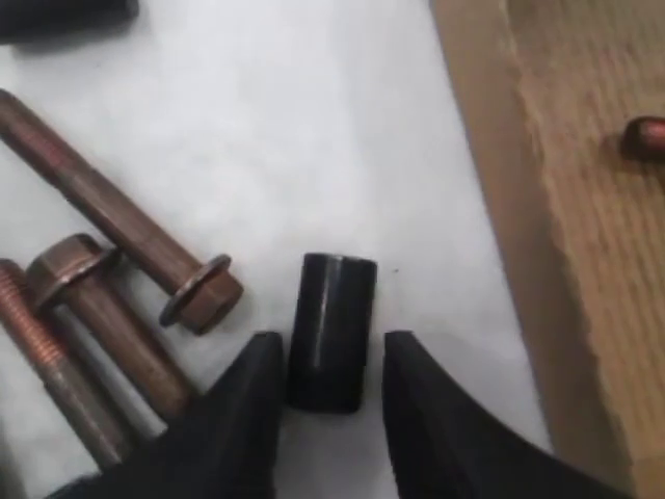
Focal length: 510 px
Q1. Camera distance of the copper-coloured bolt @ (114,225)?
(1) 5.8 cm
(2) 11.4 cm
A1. 2

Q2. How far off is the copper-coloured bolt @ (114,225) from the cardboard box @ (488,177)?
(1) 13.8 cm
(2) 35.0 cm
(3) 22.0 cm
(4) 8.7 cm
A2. 4

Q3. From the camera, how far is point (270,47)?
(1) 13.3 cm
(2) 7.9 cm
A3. 1

